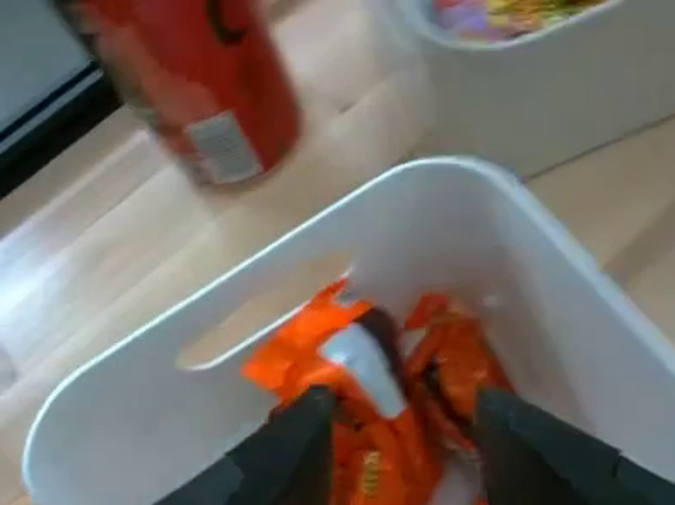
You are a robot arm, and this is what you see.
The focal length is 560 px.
**Tell me whether the hand should shift up or down, as the wrist camera sees it, to point at the red soda can at x=193, y=77.**
Direction: up.

**Could you work out how far sideways the hand must move to line up with the red soda can at x=193, y=77?**
That's 7 centimeters left.

**Is the white bin at x=607, y=369 left or right of the gripper, and by how much?**
Best guess: 5 centimeters right.

**How far ahead of the fingertips, in the direction they point, is the white bin at x=607, y=369?**
3 centimeters or so.

